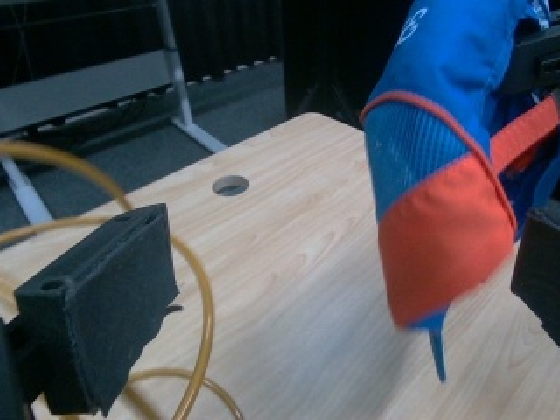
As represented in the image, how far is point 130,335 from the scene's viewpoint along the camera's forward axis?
0.247ft

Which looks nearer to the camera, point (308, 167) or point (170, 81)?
point (308, 167)

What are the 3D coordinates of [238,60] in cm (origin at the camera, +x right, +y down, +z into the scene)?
(-26.2, -96.9, 248.4)

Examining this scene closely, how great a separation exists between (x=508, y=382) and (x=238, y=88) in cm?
224.6

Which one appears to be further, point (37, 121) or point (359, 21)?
point (37, 121)

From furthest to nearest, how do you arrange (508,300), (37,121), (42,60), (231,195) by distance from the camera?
(42,60) → (37,121) → (231,195) → (508,300)

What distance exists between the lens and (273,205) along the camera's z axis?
49.8 centimetres

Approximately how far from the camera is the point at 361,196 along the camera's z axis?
1.655 feet

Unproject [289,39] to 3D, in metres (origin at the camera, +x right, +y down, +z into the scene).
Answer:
(0.039, -0.669, 1.488)

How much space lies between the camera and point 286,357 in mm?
333

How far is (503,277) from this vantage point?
1.258 ft

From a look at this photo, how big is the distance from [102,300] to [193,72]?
246.9 centimetres

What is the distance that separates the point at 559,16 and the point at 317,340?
0.290m

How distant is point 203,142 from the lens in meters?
1.809

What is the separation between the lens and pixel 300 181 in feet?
1.770

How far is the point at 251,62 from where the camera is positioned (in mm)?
2558

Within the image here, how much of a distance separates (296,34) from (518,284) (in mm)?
1550
